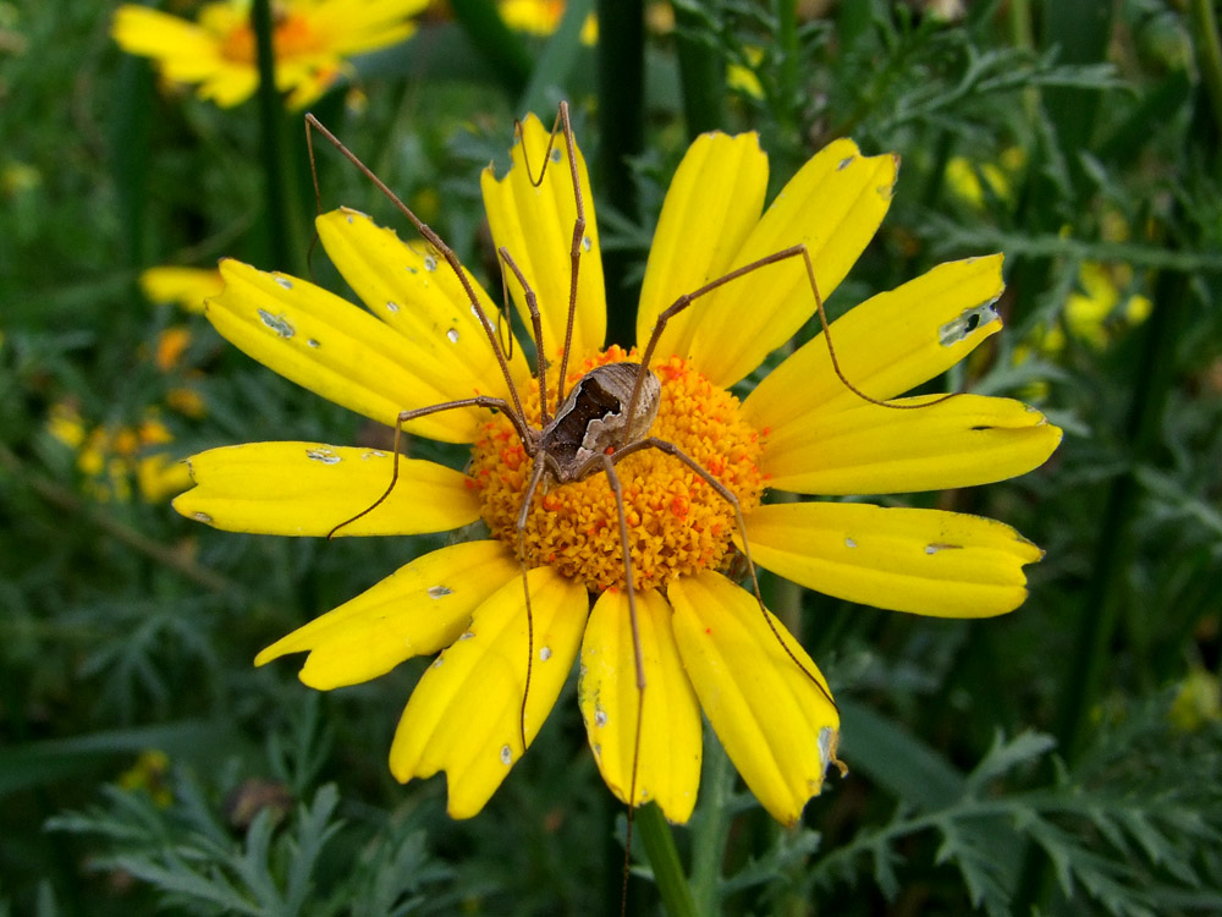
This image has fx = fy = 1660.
Q: Looking at the picture, what's the actual width of the flower disc at pixel 644,479? I need it in cm. Return JSON.
A: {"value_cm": 1.7}
Q: How wide must the gripper open to fit around the yellow flower at pixel 658,490? I need it in cm. Return JSON.
A: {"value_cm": 5.1}
Q: Find the real distance, not the image one, between the daddy longlegs spider at pixel 587,407 and the flower disc at pixel 644,479. I need it in cm. Return JSON.
A: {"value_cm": 0.6}
